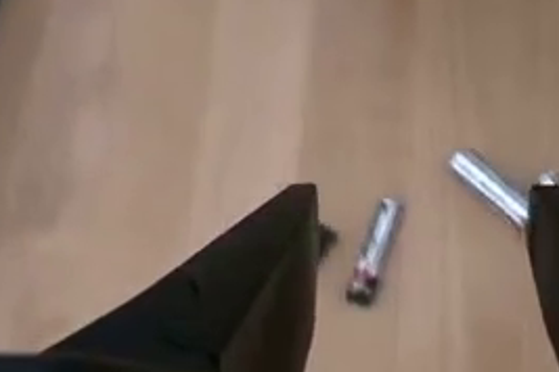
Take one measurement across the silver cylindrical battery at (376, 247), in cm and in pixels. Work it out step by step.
Real size ≈ 4.2 cm
Endpoints: (358, 303), (393, 198)
Size in pixels = √((393 − 358)² + (303 − 198)²) = 111 px
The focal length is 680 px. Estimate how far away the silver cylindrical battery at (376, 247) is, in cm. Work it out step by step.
Depth = focal length × real size ÷ size in pixels = 680 × 4.2 ÷ 111 = 25.7 cm
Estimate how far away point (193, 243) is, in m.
0.285
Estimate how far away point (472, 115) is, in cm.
28.0
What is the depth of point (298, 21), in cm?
31.0
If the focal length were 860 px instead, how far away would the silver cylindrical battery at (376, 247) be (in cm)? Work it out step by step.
Depth = focal length × real size ÷ size in pixels = 860 × 4.2 ÷ 111 = 32.5 cm
